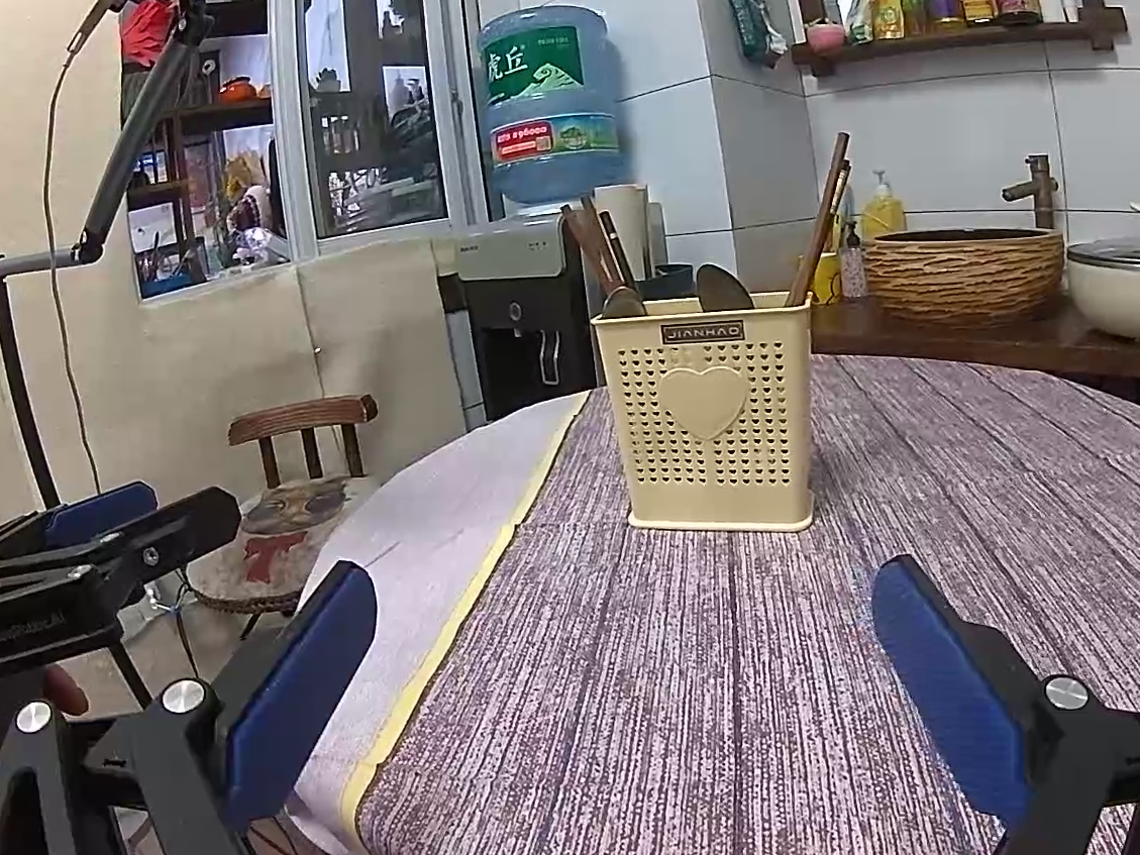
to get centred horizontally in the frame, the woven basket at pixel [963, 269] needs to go left.
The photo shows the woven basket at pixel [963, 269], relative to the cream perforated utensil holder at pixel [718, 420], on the right.
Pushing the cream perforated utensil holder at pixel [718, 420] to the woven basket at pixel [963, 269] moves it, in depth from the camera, farther
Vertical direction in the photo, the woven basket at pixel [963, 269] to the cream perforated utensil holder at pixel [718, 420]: down.
